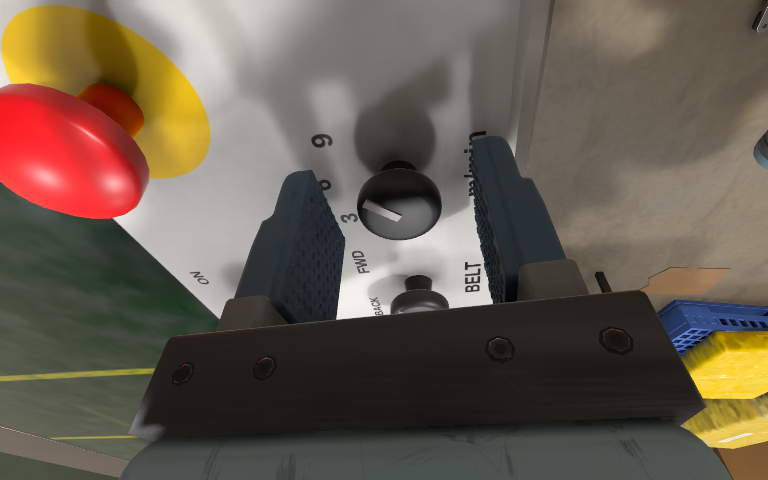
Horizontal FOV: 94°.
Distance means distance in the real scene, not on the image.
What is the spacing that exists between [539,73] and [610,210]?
1327 millimetres

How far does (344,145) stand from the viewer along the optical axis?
13.0cm

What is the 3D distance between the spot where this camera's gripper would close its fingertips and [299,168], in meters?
0.04

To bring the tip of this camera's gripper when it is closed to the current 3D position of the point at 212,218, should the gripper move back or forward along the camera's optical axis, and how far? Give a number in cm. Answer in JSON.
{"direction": "forward", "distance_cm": 3.0}

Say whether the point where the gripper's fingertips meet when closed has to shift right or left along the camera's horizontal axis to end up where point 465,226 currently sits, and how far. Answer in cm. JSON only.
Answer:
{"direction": "right", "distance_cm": 3.1}

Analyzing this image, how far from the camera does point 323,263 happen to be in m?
0.12

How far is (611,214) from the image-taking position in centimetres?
129.0

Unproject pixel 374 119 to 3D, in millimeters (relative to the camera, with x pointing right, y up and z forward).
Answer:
(-3, 41, 122)

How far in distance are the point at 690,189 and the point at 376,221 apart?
1488mm

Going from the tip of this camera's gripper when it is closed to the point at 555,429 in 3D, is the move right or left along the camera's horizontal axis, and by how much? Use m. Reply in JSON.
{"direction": "right", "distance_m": 0.019}

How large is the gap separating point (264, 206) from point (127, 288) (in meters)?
0.25

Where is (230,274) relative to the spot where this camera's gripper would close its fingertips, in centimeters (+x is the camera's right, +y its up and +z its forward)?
(-8.8, -3.4, 6.3)

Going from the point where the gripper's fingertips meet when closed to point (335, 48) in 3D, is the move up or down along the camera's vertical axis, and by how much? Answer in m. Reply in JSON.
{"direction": "up", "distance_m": 0.040}

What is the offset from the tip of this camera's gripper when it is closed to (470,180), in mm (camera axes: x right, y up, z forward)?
(28, 8, 11)

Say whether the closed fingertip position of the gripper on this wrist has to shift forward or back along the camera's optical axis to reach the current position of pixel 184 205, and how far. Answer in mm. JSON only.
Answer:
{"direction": "forward", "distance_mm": 24}

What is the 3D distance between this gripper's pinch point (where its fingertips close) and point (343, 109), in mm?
35

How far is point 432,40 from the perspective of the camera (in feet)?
0.34

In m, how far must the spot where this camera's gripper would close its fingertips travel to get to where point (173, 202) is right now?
0.10

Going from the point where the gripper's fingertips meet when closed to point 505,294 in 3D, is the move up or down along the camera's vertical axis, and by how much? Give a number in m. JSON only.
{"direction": "down", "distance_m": 0.028}

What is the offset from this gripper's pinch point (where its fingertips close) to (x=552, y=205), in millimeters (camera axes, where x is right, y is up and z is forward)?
(587, 106, 1133)
